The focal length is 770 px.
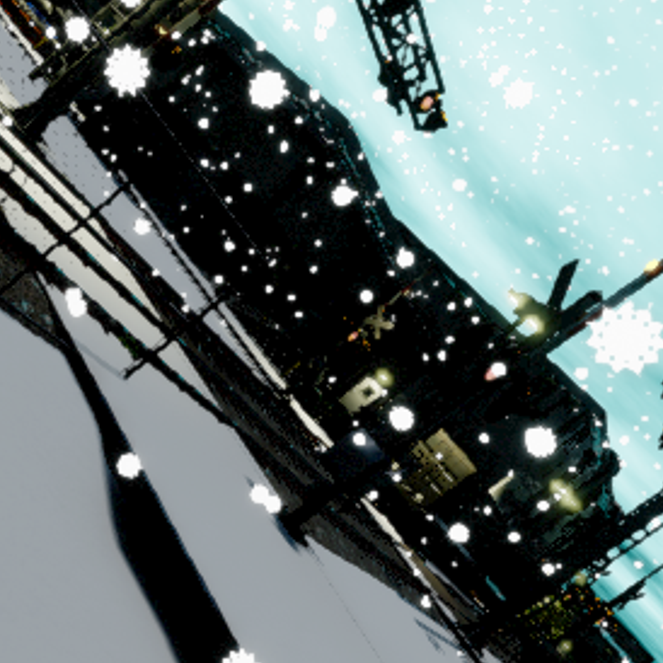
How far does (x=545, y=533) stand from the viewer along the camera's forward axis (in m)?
81.5

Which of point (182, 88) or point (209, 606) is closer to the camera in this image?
point (209, 606)

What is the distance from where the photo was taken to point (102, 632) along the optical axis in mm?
4811

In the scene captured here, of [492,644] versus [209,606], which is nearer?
[209,606]

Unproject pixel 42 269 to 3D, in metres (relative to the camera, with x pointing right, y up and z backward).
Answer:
(-3.14, 0.67, -7.95)

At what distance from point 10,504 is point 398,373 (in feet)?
150

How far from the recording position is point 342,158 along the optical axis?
41420mm

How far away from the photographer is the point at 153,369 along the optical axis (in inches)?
394

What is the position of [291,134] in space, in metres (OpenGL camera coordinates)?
(-2.46, 10.65, -42.57)

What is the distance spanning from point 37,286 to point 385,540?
1997 centimetres

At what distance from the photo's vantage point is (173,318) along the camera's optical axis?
55.9 feet

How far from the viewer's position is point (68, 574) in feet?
15.9

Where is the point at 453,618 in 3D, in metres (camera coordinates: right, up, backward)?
(3.76, -9.48, -26.76)

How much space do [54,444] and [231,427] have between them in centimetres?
646

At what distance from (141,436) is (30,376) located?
1470 millimetres

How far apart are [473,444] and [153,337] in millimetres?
54009

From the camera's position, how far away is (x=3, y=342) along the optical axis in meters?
5.90

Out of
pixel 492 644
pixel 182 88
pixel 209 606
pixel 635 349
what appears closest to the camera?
pixel 635 349

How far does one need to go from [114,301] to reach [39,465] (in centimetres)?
585

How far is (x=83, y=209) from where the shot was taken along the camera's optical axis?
15.3 metres

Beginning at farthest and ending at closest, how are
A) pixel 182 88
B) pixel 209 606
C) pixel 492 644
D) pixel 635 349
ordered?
1. pixel 182 88
2. pixel 492 644
3. pixel 209 606
4. pixel 635 349

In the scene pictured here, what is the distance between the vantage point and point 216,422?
38.0ft

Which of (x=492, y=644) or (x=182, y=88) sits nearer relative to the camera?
(x=492, y=644)
